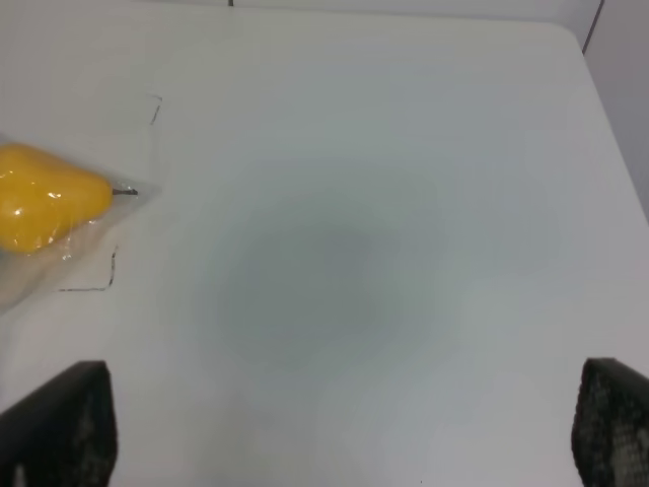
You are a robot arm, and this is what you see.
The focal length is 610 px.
In this wrist-cam shot, is the yellow fruit at (46, 208) on the left or the right side of the fingers?
Left
What's the distance to the yellow fruit at (46, 208) from the camera position?
0.405 meters
